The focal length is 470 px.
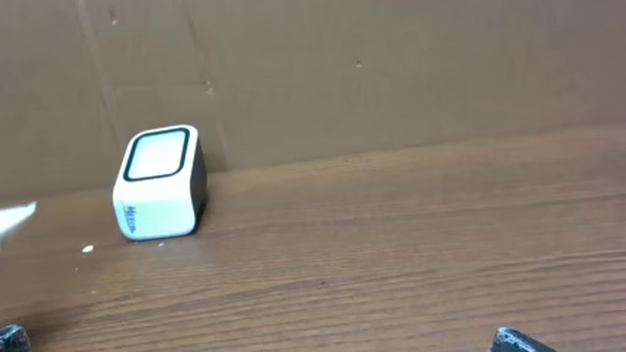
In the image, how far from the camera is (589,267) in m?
0.387

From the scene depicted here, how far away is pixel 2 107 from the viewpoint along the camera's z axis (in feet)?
2.062

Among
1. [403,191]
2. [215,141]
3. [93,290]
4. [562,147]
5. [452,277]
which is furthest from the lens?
[215,141]

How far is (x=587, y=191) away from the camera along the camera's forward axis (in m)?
0.488

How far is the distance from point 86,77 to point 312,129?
1.037ft

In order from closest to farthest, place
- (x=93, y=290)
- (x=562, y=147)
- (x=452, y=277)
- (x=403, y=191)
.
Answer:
(x=452, y=277)
(x=93, y=290)
(x=403, y=191)
(x=562, y=147)

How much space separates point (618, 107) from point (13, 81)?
789 mm

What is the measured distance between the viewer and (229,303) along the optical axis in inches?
15.64

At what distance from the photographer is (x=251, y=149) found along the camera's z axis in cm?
64.9

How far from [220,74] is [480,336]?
0.433m

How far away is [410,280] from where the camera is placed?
0.399 meters

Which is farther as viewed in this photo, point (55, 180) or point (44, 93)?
point (55, 180)

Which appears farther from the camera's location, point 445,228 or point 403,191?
point 403,191

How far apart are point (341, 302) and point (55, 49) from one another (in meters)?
0.502

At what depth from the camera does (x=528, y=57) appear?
59.4 cm

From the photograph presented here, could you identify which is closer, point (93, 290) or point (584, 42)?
point (93, 290)

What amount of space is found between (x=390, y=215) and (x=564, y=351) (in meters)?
0.208

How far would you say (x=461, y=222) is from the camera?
0.468 m

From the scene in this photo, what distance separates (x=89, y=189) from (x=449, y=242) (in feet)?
1.694

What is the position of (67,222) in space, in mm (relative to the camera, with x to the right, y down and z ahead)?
(-324, 61, 585)

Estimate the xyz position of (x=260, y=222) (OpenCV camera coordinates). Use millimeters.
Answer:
(-60, 51, 518)

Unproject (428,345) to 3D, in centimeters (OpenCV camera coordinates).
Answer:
(7.8, 11.7, 33.4)

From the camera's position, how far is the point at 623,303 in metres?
0.351
